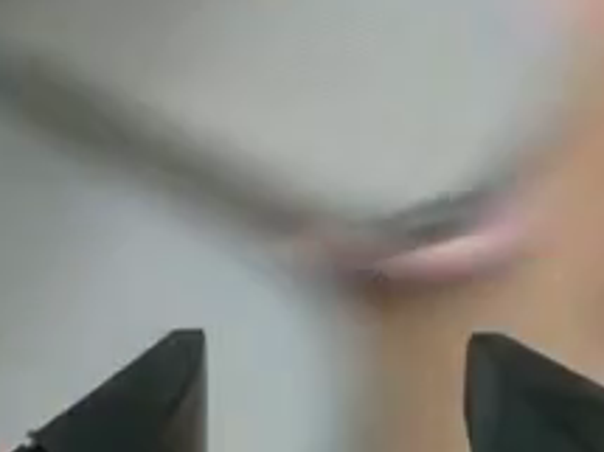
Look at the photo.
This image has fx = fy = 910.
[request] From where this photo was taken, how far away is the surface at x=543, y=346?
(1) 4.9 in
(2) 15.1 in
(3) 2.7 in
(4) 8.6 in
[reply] (2) 15.1 in
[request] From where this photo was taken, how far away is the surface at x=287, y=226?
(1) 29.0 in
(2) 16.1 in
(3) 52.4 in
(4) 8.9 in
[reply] (4) 8.9 in
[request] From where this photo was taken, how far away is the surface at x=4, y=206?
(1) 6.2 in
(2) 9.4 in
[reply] (2) 9.4 in
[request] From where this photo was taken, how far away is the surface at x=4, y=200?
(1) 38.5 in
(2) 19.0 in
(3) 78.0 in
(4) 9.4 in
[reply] (4) 9.4 in
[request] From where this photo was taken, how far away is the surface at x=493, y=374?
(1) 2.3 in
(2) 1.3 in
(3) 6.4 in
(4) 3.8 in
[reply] (4) 3.8 in
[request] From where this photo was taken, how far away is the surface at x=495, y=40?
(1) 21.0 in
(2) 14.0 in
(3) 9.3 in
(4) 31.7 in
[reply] (3) 9.3 in
